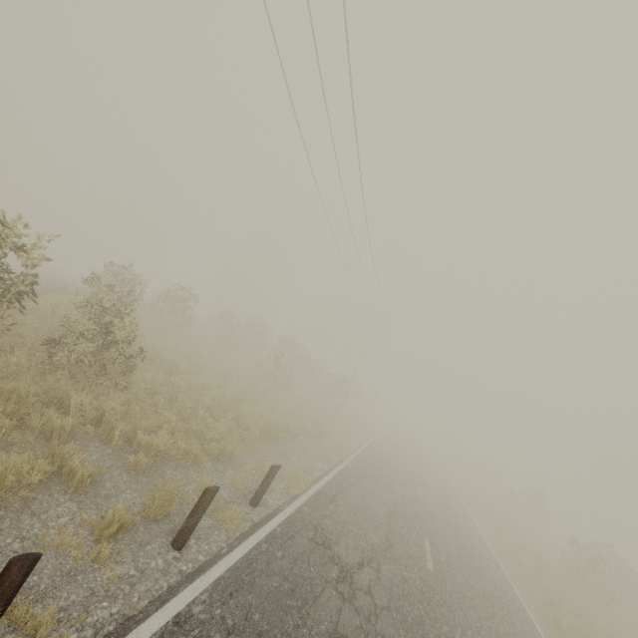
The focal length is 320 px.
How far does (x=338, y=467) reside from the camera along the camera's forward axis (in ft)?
42.4

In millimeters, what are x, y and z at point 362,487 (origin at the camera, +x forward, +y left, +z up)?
(11922, -1621, -6315)

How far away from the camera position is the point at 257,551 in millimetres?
5523

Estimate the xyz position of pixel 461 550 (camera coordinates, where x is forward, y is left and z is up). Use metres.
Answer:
(11.57, -5.15, -8.41)

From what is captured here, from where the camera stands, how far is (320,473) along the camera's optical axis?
11438mm

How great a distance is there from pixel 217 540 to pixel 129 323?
5.42 metres

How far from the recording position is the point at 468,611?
25.0 feet

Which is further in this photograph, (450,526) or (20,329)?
(450,526)

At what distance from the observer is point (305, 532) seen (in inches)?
272

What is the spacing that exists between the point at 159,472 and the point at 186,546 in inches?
71.6

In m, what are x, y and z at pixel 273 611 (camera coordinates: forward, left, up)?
(4.50, 0.64, -4.12)

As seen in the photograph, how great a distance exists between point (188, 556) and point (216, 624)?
117cm

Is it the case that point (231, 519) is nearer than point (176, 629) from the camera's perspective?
No

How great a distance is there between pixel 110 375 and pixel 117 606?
6.13 meters

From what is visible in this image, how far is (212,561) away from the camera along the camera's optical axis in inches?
191

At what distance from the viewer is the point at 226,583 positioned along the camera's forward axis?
179 inches

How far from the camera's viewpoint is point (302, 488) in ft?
30.4

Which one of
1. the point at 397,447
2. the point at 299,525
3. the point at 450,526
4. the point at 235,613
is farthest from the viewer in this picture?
the point at 397,447

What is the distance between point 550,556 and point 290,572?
26021 mm

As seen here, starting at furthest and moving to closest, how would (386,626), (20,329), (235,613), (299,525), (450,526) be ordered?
(450,526) → (20,329) → (299,525) → (386,626) → (235,613)

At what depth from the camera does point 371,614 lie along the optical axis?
5.53 metres

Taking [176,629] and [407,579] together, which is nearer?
[176,629]
